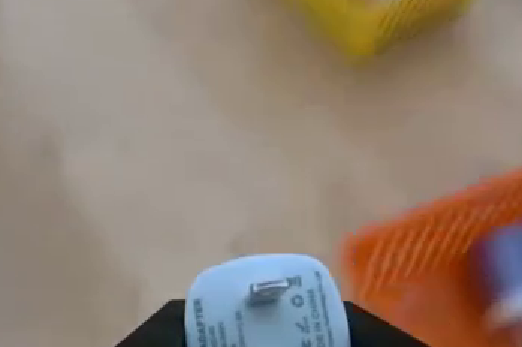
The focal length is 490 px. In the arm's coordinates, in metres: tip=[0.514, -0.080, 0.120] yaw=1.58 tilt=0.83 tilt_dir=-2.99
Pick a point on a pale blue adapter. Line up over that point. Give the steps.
Pale blue adapter: pixel (265, 337)
Spot straight below the gripper: (256, 319)
Gap right in the image ≈ 0.003 m
Gap up in the image ≈ -0.008 m
Image right, in the arm's axes = (cos(yaw), sin(yaw)) = (cos(1.58), sin(1.58)) = (-0.009, 1.000)
Image up, in the arm's axes = (-sin(yaw), cos(yaw)) = (-1.000, -0.009)
Move = gap right · image right + gap up · image up = 0.003 · (-0.009, 1.000) + (-0.008) · (-1.000, -0.009) = (0.008, 0.003) m
Goal = tip + move = (0.514, -0.080) + (0.008, 0.003) = (0.522, -0.077) m
Length of the move = √(0.008² + 0.003²) = 0.009 m
Lined up already (within 0.02 m)? 0.009 < 0.02, so yes
